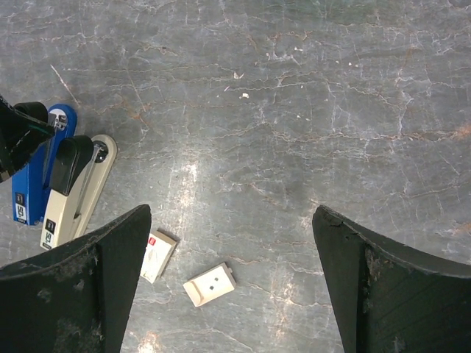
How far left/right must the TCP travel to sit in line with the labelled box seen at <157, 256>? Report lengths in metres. left 0.087 metres
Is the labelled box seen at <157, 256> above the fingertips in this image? no
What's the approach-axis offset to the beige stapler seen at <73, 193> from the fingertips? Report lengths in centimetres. about 11.1 centimetres
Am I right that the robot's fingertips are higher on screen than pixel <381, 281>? yes
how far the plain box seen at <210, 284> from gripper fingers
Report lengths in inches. about 8.5 inches
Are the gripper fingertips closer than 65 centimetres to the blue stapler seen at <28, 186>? yes
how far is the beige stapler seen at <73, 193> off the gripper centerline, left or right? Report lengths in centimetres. left 17.7 centimetres
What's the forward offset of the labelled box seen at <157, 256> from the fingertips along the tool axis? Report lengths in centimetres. about 6.1 centimetres
